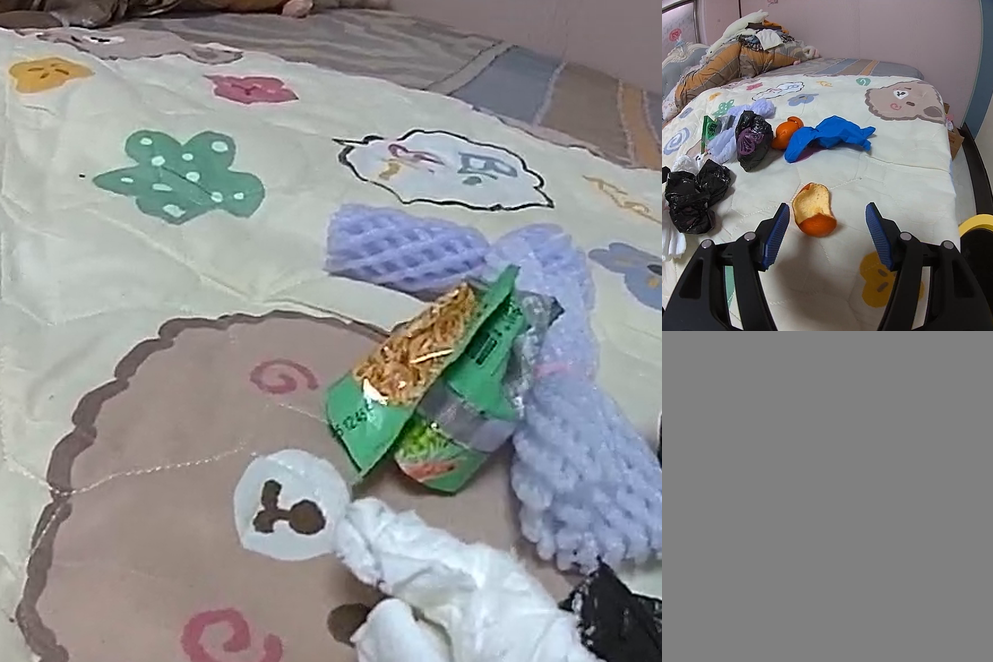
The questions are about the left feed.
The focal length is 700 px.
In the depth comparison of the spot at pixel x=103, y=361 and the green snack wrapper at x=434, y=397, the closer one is the green snack wrapper at x=434, y=397.
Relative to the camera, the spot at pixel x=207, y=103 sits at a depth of 20.1 in.
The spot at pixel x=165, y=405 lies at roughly 9.2 in from the camera.
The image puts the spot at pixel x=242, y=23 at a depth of 47.1 in.
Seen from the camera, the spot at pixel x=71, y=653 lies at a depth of 5.9 in.
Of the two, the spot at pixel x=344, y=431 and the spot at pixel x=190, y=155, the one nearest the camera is the spot at pixel x=344, y=431.
